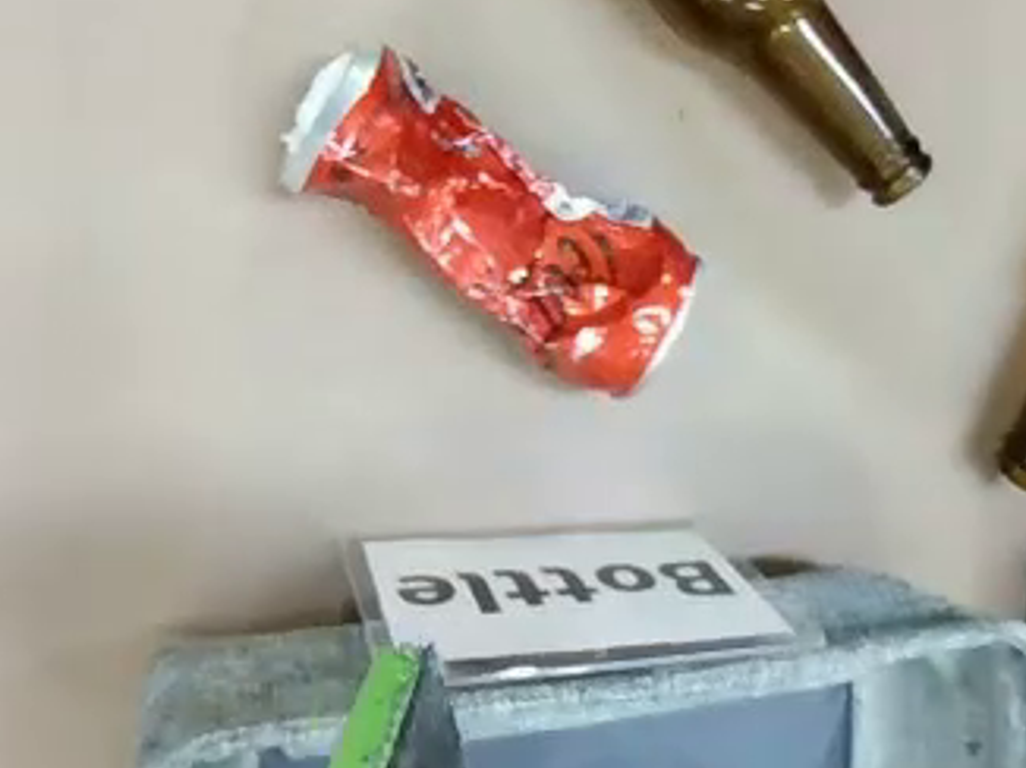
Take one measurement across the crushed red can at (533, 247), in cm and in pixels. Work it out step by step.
True size ≈ 12.6 cm
Edge pixels: (306, 96), (672, 340)
Apparent size = √((672 − 306)² + (340 − 96)²) = 440 px
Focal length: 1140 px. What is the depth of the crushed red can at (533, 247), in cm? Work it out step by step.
Distance from the camera = focal length × true size / apparent size = 1140 × 12.6 / 440 = 32.6 cm
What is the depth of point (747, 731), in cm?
37.4
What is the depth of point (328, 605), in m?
0.338
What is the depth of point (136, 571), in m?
0.320
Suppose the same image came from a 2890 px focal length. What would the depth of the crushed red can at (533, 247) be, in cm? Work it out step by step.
Distance from the camera = focal length × true size / apparent size = 2890 × 12.6 / 440 = 82.8 cm
